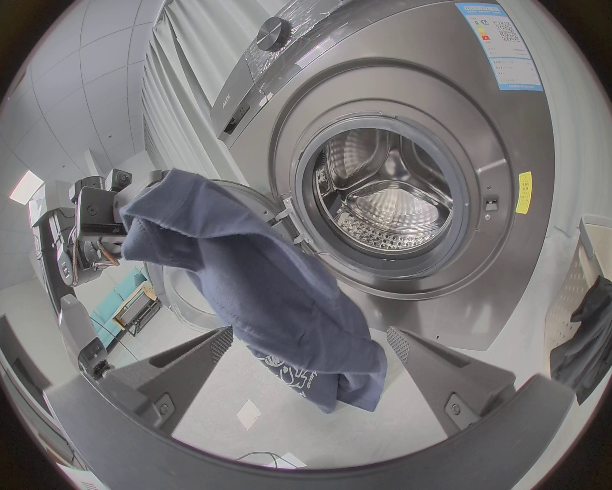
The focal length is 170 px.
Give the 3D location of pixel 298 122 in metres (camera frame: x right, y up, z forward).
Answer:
(-0.014, 0.208, 0.245)

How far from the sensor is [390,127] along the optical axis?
171mm

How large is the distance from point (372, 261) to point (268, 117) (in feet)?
1.26

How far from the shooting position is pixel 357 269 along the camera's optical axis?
391 mm

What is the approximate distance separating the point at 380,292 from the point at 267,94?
0.48 m

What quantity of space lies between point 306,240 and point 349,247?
0.12 m

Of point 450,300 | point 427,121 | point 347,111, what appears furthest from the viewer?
point 450,300

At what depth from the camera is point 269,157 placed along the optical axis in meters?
0.33

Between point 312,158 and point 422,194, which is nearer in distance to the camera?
point 312,158

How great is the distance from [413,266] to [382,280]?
93 millimetres

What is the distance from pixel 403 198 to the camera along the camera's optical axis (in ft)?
1.61

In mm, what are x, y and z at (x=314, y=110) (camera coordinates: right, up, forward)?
(12, 209, 216)

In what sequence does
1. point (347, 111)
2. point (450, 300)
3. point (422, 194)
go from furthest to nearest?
point (422, 194) → point (450, 300) → point (347, 111)

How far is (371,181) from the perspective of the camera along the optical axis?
1.708ft

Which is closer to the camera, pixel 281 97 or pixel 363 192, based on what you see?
pixel 281 97

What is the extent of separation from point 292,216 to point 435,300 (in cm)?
38.7

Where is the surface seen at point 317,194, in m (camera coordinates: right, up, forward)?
(0.028, 0.127, 0.407)

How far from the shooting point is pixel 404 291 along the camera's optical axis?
342mm

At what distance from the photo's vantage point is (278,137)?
0.28 metres

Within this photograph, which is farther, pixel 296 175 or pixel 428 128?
pixel 296 175

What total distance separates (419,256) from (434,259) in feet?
0.22

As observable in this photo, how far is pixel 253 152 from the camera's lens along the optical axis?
33.9cm

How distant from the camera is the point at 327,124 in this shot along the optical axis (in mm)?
217
